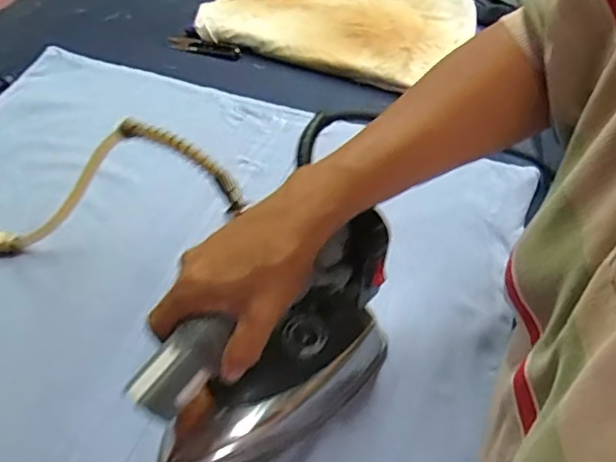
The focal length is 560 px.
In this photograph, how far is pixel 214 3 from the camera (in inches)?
31.24

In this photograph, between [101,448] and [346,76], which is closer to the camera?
[101,448]

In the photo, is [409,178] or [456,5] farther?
[456,5]

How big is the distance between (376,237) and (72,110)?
440mm

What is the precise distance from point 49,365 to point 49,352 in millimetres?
11

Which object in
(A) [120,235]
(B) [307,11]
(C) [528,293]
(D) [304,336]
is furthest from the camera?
(B) [307,11]

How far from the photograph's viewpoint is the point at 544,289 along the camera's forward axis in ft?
0.968

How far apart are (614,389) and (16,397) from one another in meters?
0.408

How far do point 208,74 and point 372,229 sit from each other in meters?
0.422

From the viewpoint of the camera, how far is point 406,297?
1.599 ft

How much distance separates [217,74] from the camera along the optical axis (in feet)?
2.390

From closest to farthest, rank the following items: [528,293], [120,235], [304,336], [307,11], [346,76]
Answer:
1. [528,293]
2. [304,336]
3. [120,235]
4. [346,76]
5. [307,11]

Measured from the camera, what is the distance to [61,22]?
777 mm

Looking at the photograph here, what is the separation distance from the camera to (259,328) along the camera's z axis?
322mm

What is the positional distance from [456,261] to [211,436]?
265 millimetres

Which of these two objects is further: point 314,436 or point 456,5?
point 456,5

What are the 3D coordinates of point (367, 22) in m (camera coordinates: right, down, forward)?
(0.084, -0.292, 0.783)

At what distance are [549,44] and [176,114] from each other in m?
0.472

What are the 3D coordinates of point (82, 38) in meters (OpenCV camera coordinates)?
(-0.290, -0.250, 0.762)

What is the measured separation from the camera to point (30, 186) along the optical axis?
0.581 metres

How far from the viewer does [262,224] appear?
32.8 cm

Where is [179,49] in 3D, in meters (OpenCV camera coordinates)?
(-0.169, -0.242, 0.769)

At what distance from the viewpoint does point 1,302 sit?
0.485m
